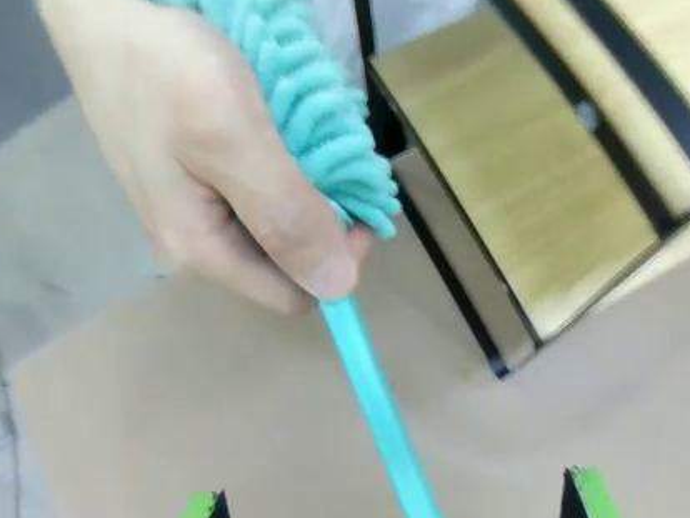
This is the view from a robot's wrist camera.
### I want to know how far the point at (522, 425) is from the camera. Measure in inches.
17.4 in.

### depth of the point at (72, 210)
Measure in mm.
1622 mm.

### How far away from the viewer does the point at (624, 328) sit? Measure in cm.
45.4 cm.

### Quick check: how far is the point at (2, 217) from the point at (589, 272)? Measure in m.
1.800 m.

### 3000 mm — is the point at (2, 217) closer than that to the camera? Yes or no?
Yes.

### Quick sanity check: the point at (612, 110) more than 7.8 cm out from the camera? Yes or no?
Yes.

